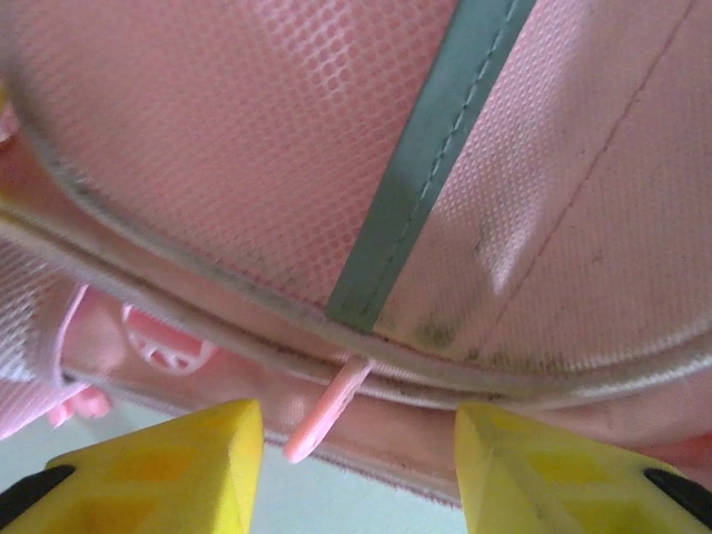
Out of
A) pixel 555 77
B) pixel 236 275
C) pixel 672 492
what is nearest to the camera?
pixel 672 492

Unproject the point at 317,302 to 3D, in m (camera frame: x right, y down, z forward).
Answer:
(-0.008, 0.008, 0.097)

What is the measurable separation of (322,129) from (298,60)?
13 mm

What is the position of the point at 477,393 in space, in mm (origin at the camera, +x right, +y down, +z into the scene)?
(28, 29, 97)

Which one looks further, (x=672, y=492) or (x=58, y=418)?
(x=58, y=418)

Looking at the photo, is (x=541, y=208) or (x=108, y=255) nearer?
(x=541, y=208)

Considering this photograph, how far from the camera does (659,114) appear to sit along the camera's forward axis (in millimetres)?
76

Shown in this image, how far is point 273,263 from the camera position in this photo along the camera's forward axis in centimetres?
9.7

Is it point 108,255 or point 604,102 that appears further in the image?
point 108,255

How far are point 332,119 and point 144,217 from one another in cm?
4.9

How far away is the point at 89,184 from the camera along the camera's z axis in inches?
3.88

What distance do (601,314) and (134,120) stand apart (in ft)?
0.347

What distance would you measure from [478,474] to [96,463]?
2.38 inches

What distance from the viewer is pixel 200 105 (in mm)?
91

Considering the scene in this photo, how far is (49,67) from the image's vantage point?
0.292 ft

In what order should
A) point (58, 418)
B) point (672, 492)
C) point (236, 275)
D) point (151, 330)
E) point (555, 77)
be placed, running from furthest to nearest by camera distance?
point (58, 418) → point (151, 330) → point (236, 275) → point (555, 77) → point (672, 492)

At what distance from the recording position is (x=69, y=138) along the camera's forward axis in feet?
0.312

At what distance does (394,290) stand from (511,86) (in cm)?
4.4

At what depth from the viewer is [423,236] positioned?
87 mm

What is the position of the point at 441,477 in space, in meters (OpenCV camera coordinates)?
(0.022, 0.053, 0.108)

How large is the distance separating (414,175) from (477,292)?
2.8 cm

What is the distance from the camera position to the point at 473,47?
73 mm

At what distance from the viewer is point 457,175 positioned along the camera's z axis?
0.274ft
